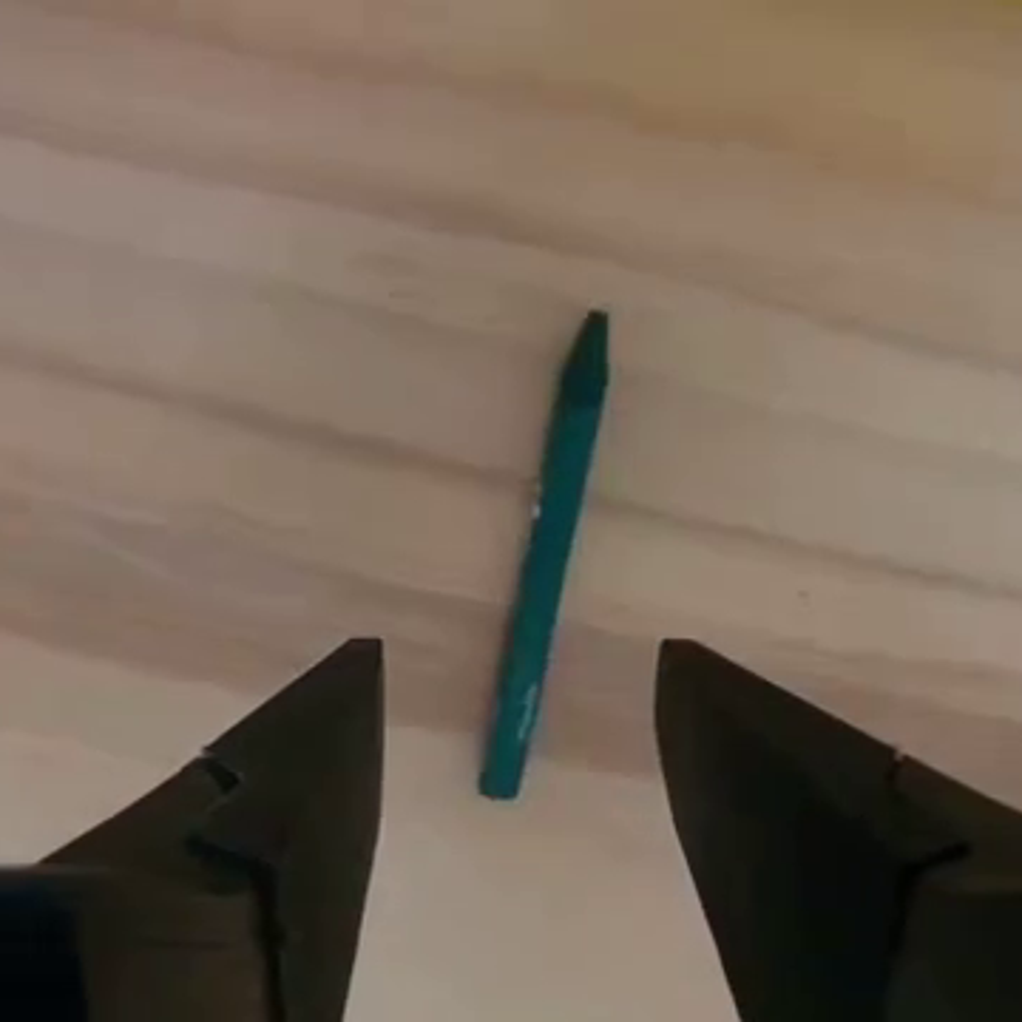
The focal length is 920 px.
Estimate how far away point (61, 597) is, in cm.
16.7
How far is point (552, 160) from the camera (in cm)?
14.5
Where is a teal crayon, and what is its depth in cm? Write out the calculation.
Pixel: (574, 427)
Endpoints: (495, 795), (598, 312)
Size in pixels = sqrt((598 - 495)**2 + (795 - 312)**2) = 494 px
Actual size ~ 8.9 cm
Distance from the camera = focal length * actual size / size in pixels = 920 * 8.9 / 494 = 16.6 cm
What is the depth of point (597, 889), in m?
0.180
